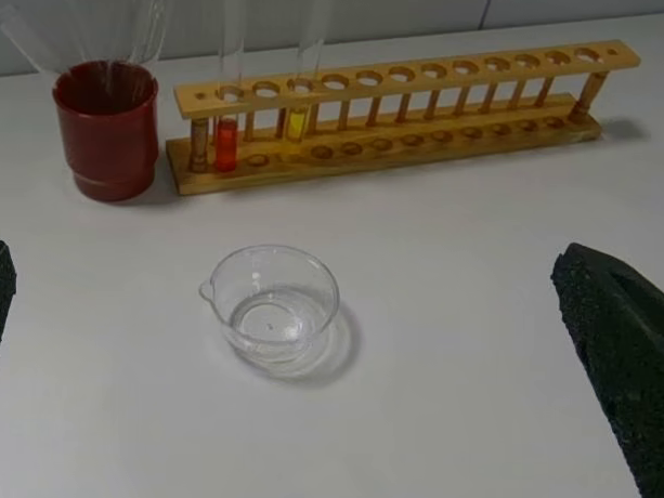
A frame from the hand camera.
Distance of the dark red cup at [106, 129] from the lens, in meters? Around 0.521 meters.
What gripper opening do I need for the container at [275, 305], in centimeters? I'd say 10.7 centimeters.
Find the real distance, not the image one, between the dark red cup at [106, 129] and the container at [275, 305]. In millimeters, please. Best guess: 182 millimeters.
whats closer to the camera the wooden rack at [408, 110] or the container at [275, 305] It's the container.
